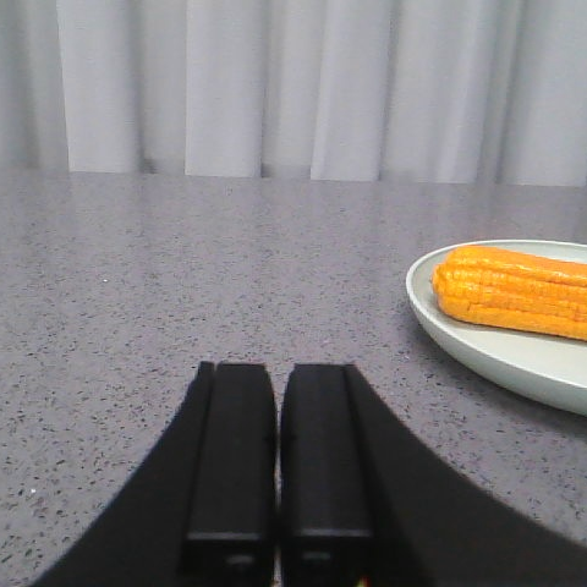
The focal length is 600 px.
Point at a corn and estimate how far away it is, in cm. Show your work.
Pixel: (489, 286)
Opposite edges: (548, 332), (559, 261)
Span in the image = √((559 - 548)² + (332 - 261)²) = 72 px
Physical span ≈ 3.9 cm
Distance = focal length · physical span / span in the image = 600 · 3.9 / 72 = 32.5 cm
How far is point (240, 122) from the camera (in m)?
0.691
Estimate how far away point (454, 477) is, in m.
0.076
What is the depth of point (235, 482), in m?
0.080
